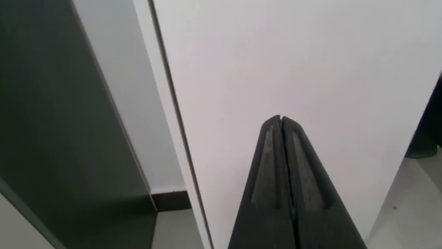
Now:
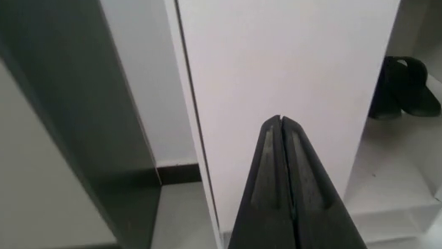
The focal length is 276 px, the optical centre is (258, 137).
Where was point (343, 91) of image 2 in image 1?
[376, 136]
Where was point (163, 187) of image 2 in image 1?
[159, 214]
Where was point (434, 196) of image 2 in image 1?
out of view
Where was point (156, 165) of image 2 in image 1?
[151, 192]
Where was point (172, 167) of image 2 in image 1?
[168, 194]
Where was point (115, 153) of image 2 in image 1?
[100, 192]
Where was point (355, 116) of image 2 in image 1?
[389, 163]
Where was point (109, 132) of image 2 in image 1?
[92, 169]
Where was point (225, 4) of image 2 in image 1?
[227, 34]
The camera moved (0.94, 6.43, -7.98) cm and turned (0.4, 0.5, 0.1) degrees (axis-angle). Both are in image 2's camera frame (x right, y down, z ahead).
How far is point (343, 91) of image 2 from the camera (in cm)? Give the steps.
Match in image 1: (376, 136)
Lens distortion: small
Without the rotation = (376, 136) rotated by (-0.4, -0.5, -0.1) degrees = (373, 138)
Shift in y = 138 - 91 = 47 px
Pixels from centre = 138 - 137 = 1 px
Depth = (focal length · move down - pixels from centre · move ahead) / shift = (276 · 6.43 - 1 · (-7.98)) / 47 = (1774.68 - (-7.98)) / 47 = 1782.66 / 47 = 37.9 cm
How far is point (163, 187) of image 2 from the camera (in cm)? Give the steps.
Match in image 1: (159, 214)
Lens distortion: small
Without the rotation = (159, 214) rotated by (-0.4, -0.5, -0.1) degrees = (156, 217)
Shift in y = 217 - 187 = 30 px
Pixels from centre = 217 - 137 = 80 px
Depth = (focal length · move down - pixels from centre · move ahead) / shift = (276 · 6.43 - 80 · (-7.98)) / 30 = (1774.68 - (-638.4)) / 30 = 2413.08 / 30 = 80.4 cm
